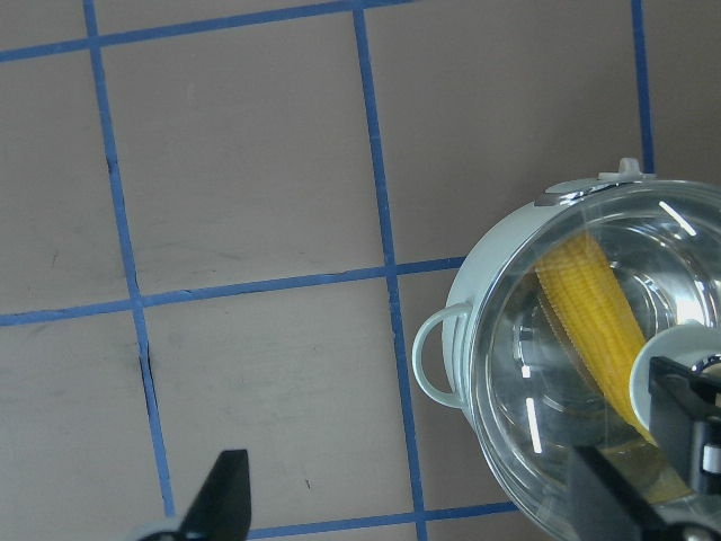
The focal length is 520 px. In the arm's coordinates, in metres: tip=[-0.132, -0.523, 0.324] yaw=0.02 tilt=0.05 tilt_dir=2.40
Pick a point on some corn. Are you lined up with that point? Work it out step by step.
Corn: at (589, 303)
Going straight down, the gripper lands at: (389, 309)
Offset right in the image ≈ 0.146 m
Offset up in the image ≈ 0.016 m
Image right, in the arm's axes = (cos(yaw), sin(yaw)) = (cos(0.02), sin(0.02)) = (1.000, 0.020)
Image up, in the arm's axes = (-sin(yaw), cos(yaw)) = (-0.020, 1.000)
Move = offset right * image right + offset up * image up = 0.146 * (1.000, 0.020) + 0.016 * (-0.020, 1.000) = (0.146, 0.019) m
New position = tip + move = (-0.132, -0.523) + (0.146, 0.019) = (0.014, -0.504) m
Length of the move = sqrt(0.146^2 + 0.019^2) = 0.147 m
Lined up (within 0.02 m)? 0.147 >= 0.02, so no
